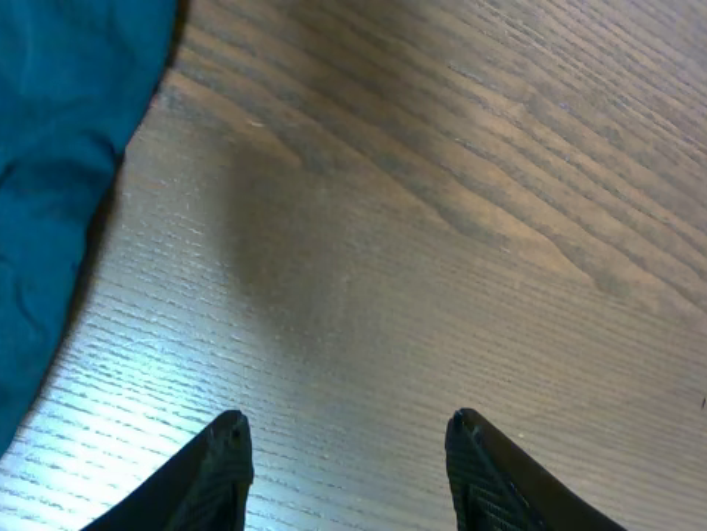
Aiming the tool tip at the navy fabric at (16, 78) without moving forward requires 11.0 cm to the left and 5.9 cm up.
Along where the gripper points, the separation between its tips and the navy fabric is 9.8 cm.
